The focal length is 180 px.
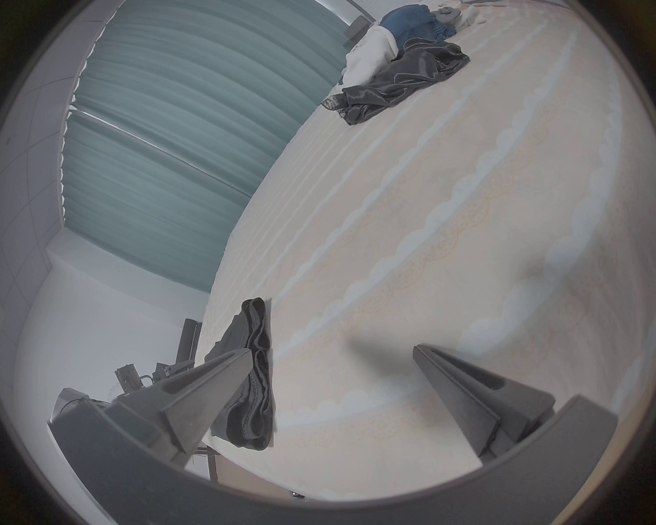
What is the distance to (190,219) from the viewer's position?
150.8 centimetres

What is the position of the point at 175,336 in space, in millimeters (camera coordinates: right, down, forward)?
(-1920, 922, 1698)

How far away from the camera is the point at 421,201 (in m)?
0.123

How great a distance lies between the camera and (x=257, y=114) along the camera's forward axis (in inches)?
42.45

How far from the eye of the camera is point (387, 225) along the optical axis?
0.142 metres

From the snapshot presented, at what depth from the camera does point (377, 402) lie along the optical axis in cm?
8.9

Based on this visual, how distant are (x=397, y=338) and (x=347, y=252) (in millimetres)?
91

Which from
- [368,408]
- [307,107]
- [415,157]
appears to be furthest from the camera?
[307,107]

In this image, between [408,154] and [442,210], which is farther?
[408,154]

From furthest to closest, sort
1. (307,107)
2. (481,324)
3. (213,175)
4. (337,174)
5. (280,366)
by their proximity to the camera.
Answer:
(213,175)
(307,107)
(337,174)
(280,366)
(481,324)

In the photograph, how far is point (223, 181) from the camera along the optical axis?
137.3 centimetres

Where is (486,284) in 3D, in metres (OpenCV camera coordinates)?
(0.082, 0.011, 0.072)

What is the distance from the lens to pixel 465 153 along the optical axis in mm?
102

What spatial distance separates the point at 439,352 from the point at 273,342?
19.3 cm

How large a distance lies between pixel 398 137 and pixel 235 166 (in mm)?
1606

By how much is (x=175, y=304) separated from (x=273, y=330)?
8.279 ft

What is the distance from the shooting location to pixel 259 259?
394 millimetres

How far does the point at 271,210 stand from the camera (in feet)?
1.628

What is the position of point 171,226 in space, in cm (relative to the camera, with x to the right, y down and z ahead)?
(-166.0, -39.3, 148.0)

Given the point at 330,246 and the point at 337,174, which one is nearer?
the point at 330,246

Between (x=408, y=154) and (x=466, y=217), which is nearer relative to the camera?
(x=466, y=217)

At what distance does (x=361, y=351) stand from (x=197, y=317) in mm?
2621

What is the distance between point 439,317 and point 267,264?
0.306 m
